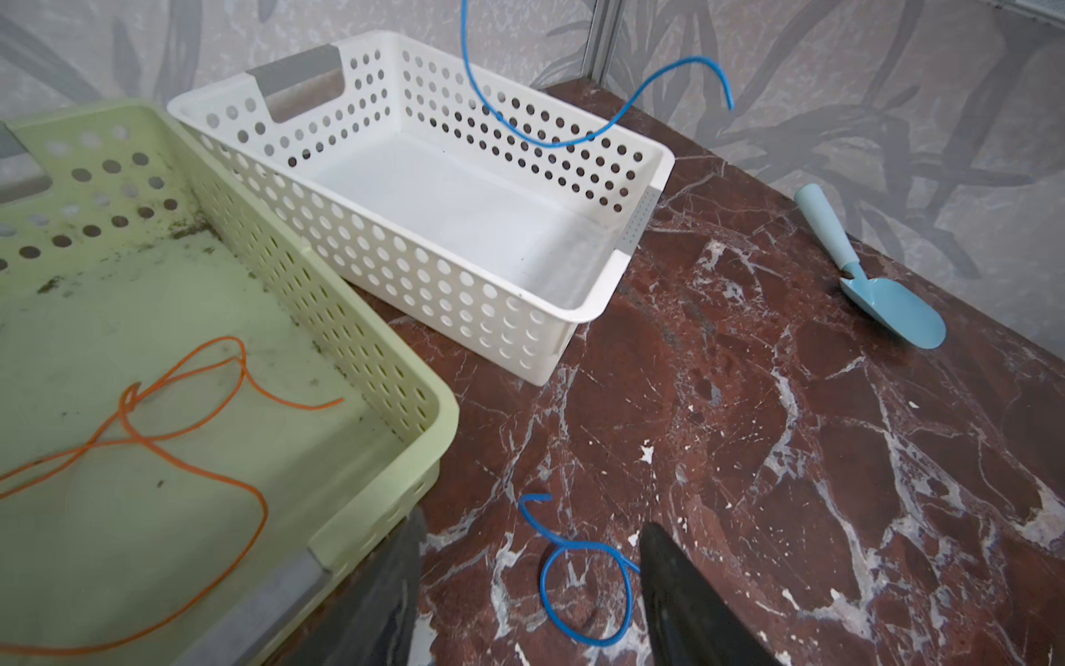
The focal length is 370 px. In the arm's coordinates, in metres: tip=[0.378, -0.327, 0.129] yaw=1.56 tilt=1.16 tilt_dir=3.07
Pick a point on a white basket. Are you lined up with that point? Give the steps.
White basket: pixel (581, 314)
Where the gripper would land, going straight down: (493, 605)
Error right in the picture ≈ 0.032 m
Error up in the picture ≈ 0.105 m
Picture right, in the arm's axes = (cos(yaw), sin(yaw)) = (cos(1.56), sin(1.56)) = (0.011, 1.000)
Picture up, in the arm's axes = (-sin(yaw), cos(yaw)) = (-1.000, 0.011)
Move = error right × picture right + error up × picture up = 0.032 × (0.011, 1.000) + 0.105 × (-1.000, 0.011) = (-0.105, 0.033) m
Goal = tip + move = (0.378, -0.327) + (-0.105, 0.033) = (0.273, -0.294) m
Distance to move = √((-0.105)² + 0.033²) = 0.110 m
Lined up (within 0.02 m)? 0.110 ≥ 0.02, so no
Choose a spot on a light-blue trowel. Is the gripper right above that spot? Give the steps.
Light-blue trowel: pixel (894, 312)
Where the gripper would land, going straight down: (493, 605)
Error right in the picture ≈ 0.365 m
Error up in the picture ≈ 0.215 m
Picture right, in the arm's axes = (cos(yaw), sin(yaw)) = (cos(1.56), sin(1.56)) = (0.011, 1.000)
Picture up, in the arm's axes = (-sin(yaw), cos(yaw)) = (-1.000, 0.011)
Move = error right × picture right + error up × picture up = 0.365 × (0.011, 1.000) + 0.215 × (-1.000, 0.011) = (-0.211, 0.367) m
Goal = tip + move = (0.378, -0.327) + (-0.211, 0.367) = (0.167, 0.040) m
Distance to move = √((-0.211)² + 0.367²) = 0.423 m
Lined up (within 0.02 m)? 0.423 ≥ 0.02, so no
